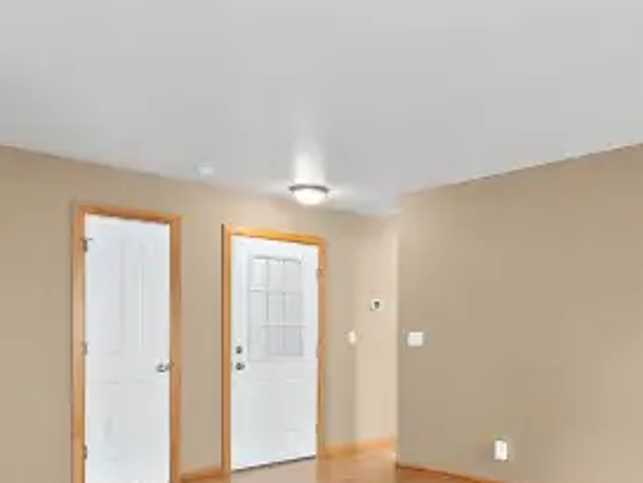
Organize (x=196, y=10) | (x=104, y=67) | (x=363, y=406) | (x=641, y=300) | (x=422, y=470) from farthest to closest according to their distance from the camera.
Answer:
(x=363, y=406) > (x=422, y=470) > (x=641, y=300) > (x=104, y=67) > (x=196, y=10)

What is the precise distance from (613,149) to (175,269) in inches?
127

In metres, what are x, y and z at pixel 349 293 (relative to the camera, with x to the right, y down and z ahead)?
(0.29, 0.50, 6.65)

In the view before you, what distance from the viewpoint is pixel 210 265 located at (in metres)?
5.71

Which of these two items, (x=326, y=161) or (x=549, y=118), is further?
(x=326, y=161)

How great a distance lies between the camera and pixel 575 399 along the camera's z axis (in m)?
4.44

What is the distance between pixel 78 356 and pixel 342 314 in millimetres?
2455

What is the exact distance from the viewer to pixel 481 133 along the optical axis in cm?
417

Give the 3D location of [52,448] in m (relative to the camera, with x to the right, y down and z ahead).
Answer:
(-1.76, 1.39, 4.80)

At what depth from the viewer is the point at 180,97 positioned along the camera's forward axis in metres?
3.74

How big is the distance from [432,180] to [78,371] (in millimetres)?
2856

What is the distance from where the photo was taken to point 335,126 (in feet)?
13.4

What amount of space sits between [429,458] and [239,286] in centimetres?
208

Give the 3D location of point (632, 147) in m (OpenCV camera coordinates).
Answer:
(1.96, -0.59, 4.33)

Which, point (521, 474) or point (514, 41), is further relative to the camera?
point (521, 474)

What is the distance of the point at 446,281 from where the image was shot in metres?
5.49

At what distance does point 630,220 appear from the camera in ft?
14.1

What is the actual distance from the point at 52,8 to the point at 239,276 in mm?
3302

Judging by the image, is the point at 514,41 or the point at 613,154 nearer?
the point at 514,41

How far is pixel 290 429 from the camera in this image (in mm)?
6116

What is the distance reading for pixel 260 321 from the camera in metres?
5.99

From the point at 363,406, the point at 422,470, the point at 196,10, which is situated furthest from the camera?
the point at 363,406

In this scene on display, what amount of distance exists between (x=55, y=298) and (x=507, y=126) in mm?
3132
